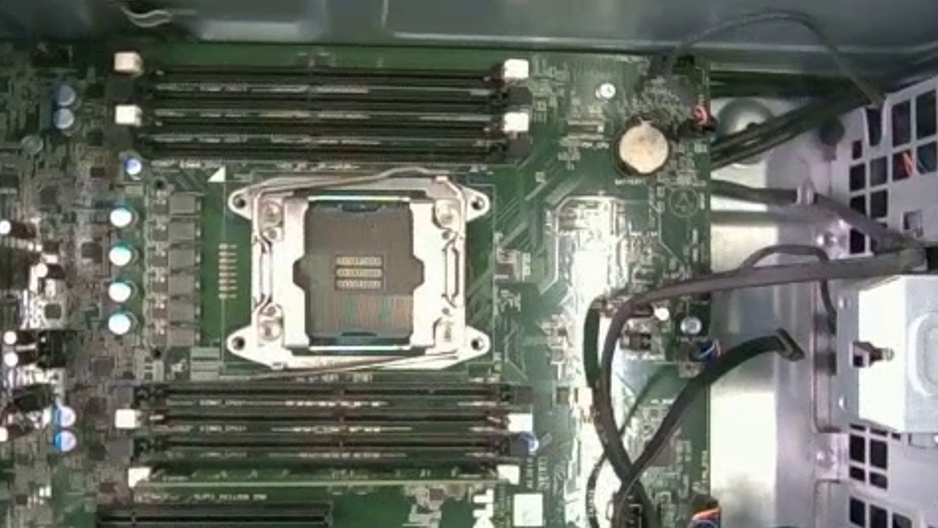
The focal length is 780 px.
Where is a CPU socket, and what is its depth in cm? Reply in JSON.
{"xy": [361, 283], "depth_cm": 30.9}
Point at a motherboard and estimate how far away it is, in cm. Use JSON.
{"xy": [285, 279], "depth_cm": 30.5}
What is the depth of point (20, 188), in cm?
30.7
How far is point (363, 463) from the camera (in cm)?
31.0
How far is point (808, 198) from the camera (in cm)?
33.6
